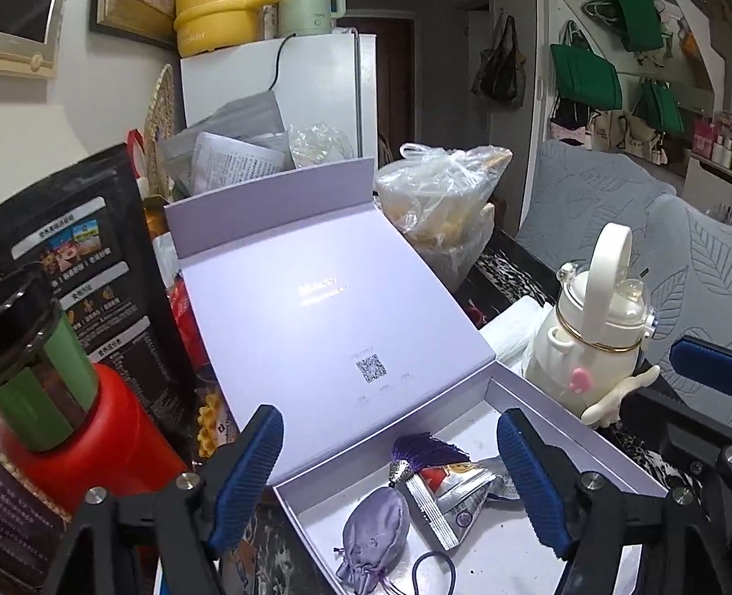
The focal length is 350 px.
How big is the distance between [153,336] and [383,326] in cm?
19.8

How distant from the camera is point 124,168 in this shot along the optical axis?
0.20m

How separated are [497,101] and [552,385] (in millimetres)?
2152

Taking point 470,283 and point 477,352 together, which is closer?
point 477,352

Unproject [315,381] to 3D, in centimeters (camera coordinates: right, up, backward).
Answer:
(-3.8, -6.3, -25.4)

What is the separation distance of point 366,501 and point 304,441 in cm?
6.1

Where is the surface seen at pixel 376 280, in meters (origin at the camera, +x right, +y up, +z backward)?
(0.010, 0.016, -0.322)

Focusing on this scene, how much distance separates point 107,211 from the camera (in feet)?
0.66

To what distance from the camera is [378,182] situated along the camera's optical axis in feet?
1.30

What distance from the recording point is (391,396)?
25.7 cm

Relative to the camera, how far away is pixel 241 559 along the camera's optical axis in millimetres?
177

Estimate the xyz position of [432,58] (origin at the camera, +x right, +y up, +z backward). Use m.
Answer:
(0.616, 2.381, -2.781)

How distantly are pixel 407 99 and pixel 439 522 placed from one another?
3924 millimetres

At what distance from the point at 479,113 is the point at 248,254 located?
2653mm

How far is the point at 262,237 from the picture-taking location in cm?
32.8

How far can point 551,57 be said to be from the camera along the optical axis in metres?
1.31

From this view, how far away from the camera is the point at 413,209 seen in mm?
377

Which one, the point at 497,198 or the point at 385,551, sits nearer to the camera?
the point at 385,551

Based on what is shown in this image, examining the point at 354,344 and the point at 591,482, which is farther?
the point at 354,344

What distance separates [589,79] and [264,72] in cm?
157.5

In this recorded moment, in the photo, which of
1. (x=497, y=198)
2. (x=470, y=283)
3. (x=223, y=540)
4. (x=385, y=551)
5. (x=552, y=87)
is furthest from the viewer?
(x=497, y=198)

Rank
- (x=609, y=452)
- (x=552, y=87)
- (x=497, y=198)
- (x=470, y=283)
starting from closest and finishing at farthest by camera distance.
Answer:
(x=609, y=452)
(x=470, y=283)
(x=552, y=87)
(x=497, y=198)

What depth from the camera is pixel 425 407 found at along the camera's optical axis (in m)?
0.26
